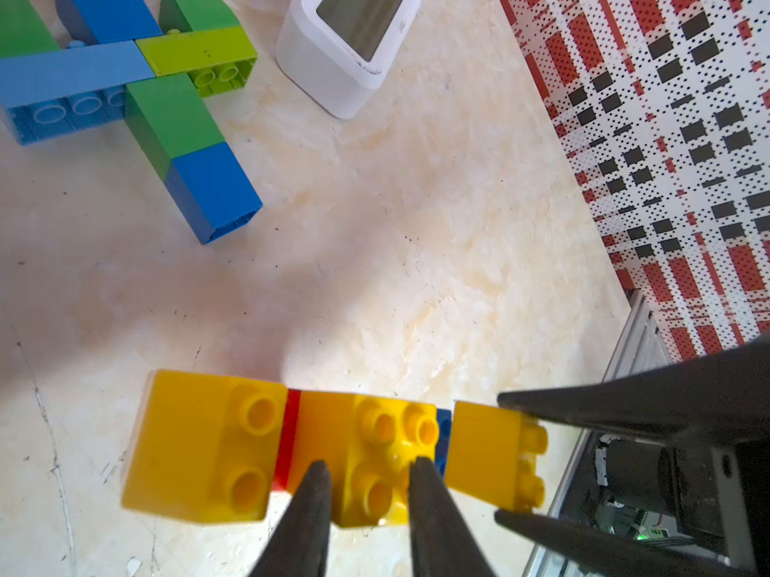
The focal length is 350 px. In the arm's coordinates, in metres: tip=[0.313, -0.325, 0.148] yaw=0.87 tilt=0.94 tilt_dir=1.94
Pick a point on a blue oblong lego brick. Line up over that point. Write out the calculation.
Blue oblong lego brick: pixel (102, 9)
Spot straight below the gripper: (361, 476)
Offset right in the image ≈ -0.098 m
Offset up in the image ≈ 0.191 m
Image right, in the arm's axes = (cos(yaw), sin(yaw)) = (cos(0.87), sin(0.87)) = (0.645, 0.764)
Image up, in the arm's axes = (-sin(yaw), cos(yaw)) = (-0.764, 0.645)
Move = offset right · image right + offset up · image up = -0.098 · (0.645, 0.764) + 0.191 · (-0.764, 0.645) = (-0.209, 0.048) m
Target = tip + move = (0.313, -0.325) + (-0.209, 0.048) = (0.104, -0.277) m
Length of the move = √((-0.209)² + 0.048²) = 0.214 m
Lined up before moving (within 0.02 m)? 0.214 ≥ 0.02, so no
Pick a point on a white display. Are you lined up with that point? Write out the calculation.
White display: pixel (354, 7)
Spot straight below the gripper: (361, 476)
Offset right in the image ≈ 0.035 m
Offset up in the image ≈ 0.270 m
Image right, in the arm's axes = (cos(yaw), sin(yaw)) = (cos(0.87), sin(0.87)) = (0.645, 0.764)
Image up, in the arm's axes = (-sin(yaw), cos(yaw)) = (-0.764, 0.645)
Move = offset right · image right + offset up · image up = 0.035 · (0.645, 0.764) + 0.270 · (-0.764, 0.645) = (-0.184, 0.201) m
Target = tip + move = (0.313, -0.325) + (-0.184, 0.201) = (0.129, -0.124) m
Length of the move = √((-0.184)² + 0.201²) = 0.273 m
Lined up (within 0.02 m)? 0.273 ≥ 0.02, so no
